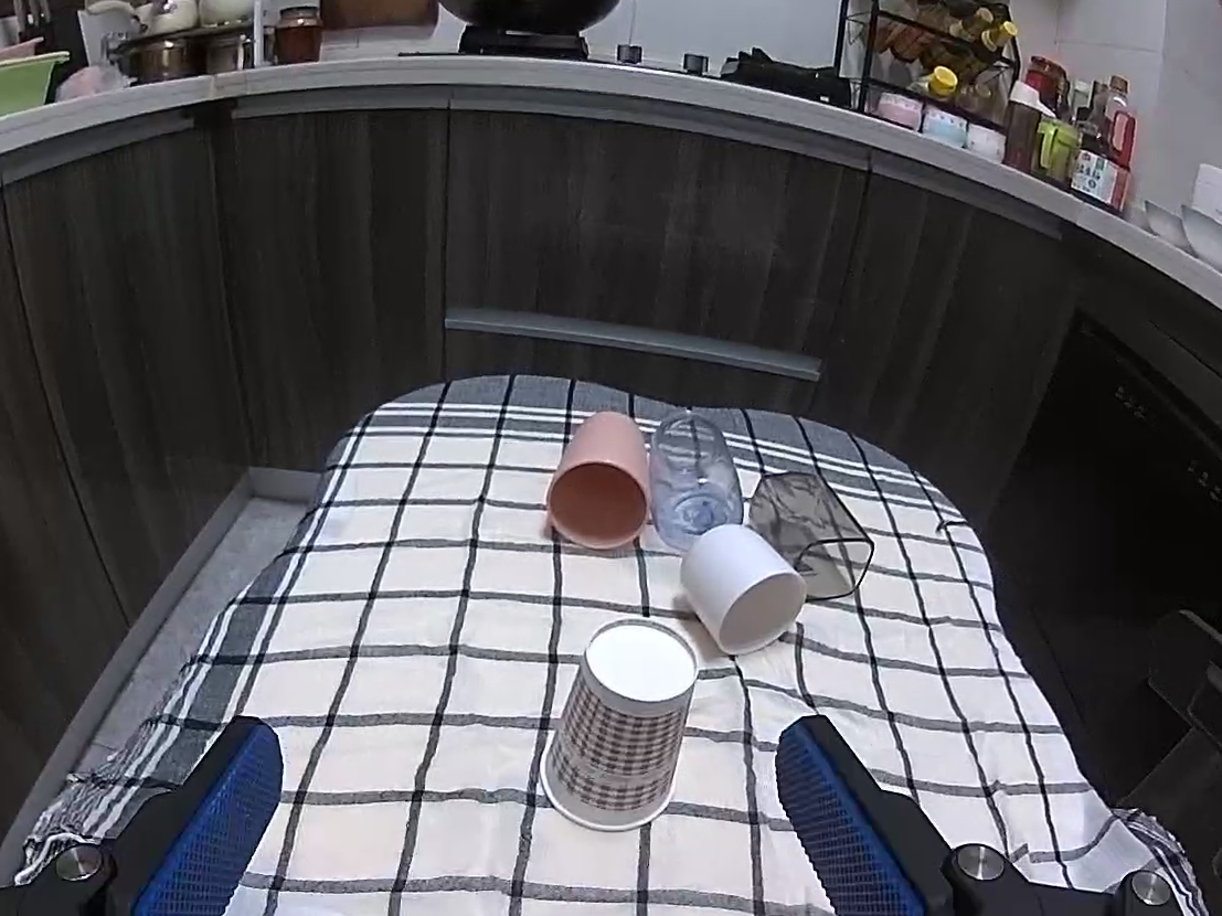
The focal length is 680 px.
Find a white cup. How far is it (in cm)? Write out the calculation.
Pixel: (740, 585)
Edges: (698, 618), (780, 554)
Apparent span = sqrt((780 - 698)**2 + (618 - 554)**2) = 104 px
Physical span ~ 6.5 cm
Distance = focal length * physical span / apparent span = 680 * 6.5 / 104 = 42.5 cm
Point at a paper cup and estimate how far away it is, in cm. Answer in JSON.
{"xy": [625, 727], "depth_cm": 28.4}
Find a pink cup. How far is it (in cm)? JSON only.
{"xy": [597, 498], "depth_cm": 49.8}
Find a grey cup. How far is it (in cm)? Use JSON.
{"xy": [807, 534], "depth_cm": 48.1}
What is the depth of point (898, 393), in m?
0.968
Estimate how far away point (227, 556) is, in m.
1.158
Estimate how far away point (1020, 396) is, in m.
0.911
